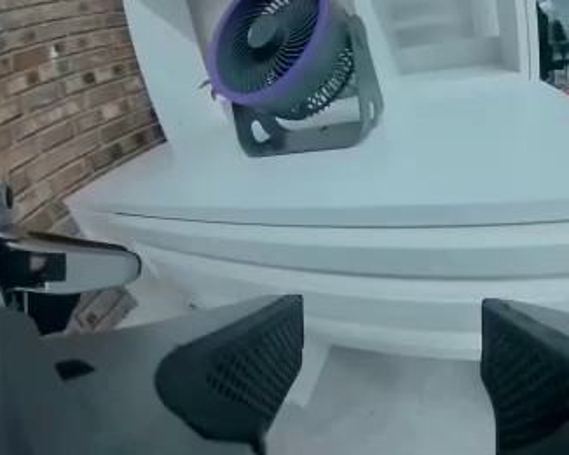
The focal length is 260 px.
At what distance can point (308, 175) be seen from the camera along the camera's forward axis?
0.717 feet

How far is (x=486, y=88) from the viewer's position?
0.864 ft

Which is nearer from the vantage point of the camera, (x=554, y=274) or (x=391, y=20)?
(x=554, y=274)

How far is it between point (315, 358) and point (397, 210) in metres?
0.81

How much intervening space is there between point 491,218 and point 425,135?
12.9 cm

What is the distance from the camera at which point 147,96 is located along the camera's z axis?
2.941 feet

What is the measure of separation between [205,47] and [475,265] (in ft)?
3.62

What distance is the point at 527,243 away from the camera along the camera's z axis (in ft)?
0.32

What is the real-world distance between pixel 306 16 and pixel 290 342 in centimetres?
26.0

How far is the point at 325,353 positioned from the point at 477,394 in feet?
1.57

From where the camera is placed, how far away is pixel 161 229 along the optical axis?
300 millimetres

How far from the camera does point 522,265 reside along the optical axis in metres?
0.10

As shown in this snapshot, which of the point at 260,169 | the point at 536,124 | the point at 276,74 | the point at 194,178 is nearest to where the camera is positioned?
the point at 536,124

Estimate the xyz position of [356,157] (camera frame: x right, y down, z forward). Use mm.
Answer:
(59, -59, 214)

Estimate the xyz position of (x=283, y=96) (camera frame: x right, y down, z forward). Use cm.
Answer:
(-0.6, -11.4, 22.3)

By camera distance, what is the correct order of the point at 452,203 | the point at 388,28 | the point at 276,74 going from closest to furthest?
the point at 452,203 → the point at 276,74 → the point at 388,28

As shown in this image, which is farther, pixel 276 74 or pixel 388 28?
pixel 388 28

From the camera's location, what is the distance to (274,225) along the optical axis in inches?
7.98

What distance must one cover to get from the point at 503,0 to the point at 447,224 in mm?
500

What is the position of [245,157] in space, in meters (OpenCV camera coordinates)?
(-0.051, -0.084, 0.335)

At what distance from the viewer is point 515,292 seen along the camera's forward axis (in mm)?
116

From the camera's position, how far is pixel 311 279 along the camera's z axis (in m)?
0.20

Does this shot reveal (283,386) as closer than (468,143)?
Yes
